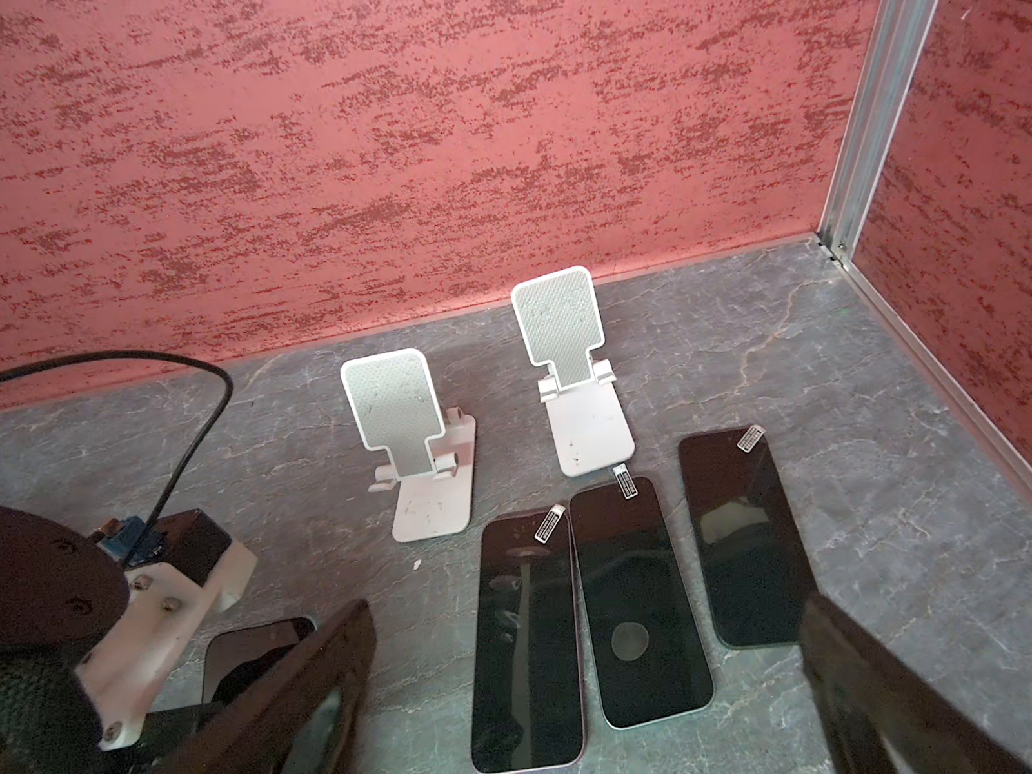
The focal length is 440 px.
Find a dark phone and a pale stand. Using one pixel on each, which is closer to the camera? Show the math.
Dark phone: at (654, 675), depth ≈ 27.3 cm
Pale stand: at (387, 382), depth ≈ 32.9 cm
Compare the depths: 27.3 < 32.9
Answer: dark phone
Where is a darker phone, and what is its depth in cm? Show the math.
Position in the image: (529, 681)
Edges: (475, 644), (577, 638)
Size in pixels = sqrt((577 - 475)^2 + (644 - 638)^2) = 102 px
Actual size ≈ 7.0 cm
Distance from the camera = focal length * actual size / size in pixels = 440 * 7.0 / 102 = 30.2 cm
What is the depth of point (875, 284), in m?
0.519
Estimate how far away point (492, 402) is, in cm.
44.1
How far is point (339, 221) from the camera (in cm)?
46.4
